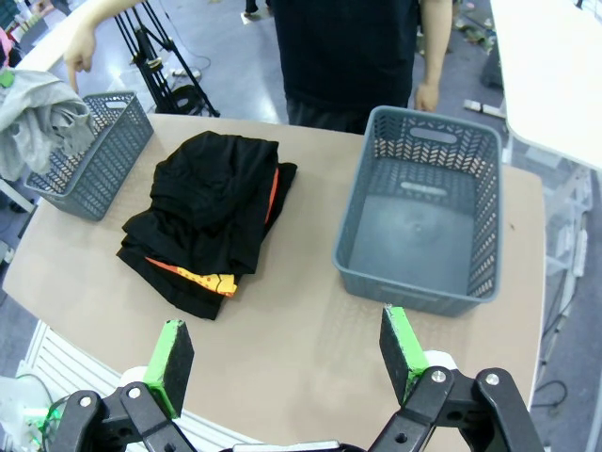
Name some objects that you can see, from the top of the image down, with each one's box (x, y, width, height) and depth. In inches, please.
1. white table: [491, 0, 111, 170], 30.7 in
2. black tripod: [115, 1, 105, 116], 85.5 in
3. gray plastic basket: [25, 91, 128, 129], 24.1 in
4. gray plastic basket: [333, 107, 169, 209], 22.3 in
5. folded black clothing: [118, 132, 178, 187], 19.9 in
6. clear plastic bin: [512, 146, 81, 67], 60.1 in
7. clear plastic bin: [546, 202, 36, 74], 53.6 in

